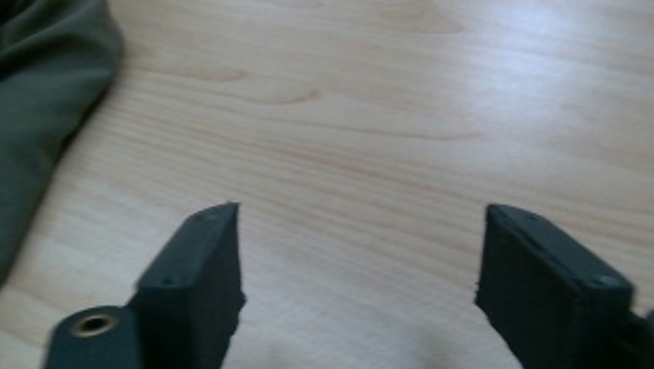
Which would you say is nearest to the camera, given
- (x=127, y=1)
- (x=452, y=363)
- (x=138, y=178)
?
(x=452, y=363)

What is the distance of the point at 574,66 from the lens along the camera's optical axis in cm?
18.9

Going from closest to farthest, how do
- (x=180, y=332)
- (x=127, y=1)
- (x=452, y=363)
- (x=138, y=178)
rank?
(x=180, y=332) → (x=452, y=363) → (x=138, y=178) → (x=127, y=1)

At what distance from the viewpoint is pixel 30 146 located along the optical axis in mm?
172

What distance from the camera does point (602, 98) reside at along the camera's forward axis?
0.18 m

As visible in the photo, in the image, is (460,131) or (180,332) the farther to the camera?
(460,131)

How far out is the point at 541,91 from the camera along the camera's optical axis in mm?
182

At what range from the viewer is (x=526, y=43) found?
199 mm

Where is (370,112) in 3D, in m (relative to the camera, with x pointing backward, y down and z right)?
(-0.182, -0.028, 0.017)

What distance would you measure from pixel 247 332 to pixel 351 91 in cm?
10.4

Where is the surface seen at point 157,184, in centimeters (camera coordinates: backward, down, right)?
(-16.9, 0.0, -6.3)

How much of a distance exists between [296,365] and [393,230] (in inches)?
2.09

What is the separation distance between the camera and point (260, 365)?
5.06 inches

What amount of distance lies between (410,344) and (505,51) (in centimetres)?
13.3

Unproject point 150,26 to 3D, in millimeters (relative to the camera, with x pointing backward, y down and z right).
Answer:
(-227, -77, -86)

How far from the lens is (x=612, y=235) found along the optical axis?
0.14 m

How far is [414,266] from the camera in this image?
0.470ft

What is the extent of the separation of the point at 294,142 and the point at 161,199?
53 mm

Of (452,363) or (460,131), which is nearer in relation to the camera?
(452,363)

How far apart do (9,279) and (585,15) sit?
0.25 m

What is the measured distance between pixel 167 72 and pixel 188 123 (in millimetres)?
35

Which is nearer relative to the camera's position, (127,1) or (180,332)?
(180,332)

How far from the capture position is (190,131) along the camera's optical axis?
18.4 cm
